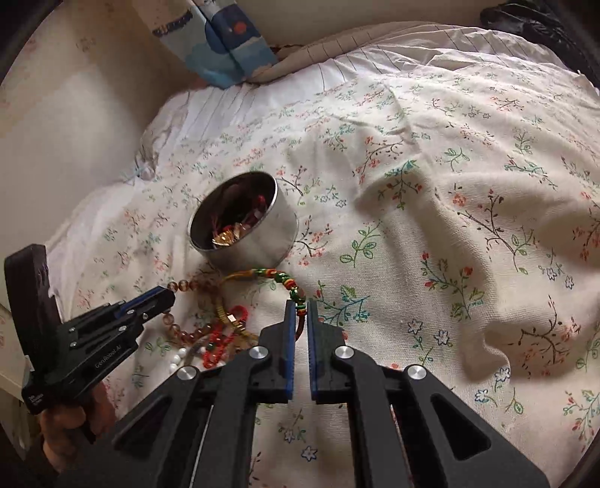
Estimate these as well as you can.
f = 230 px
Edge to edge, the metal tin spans 87mm.
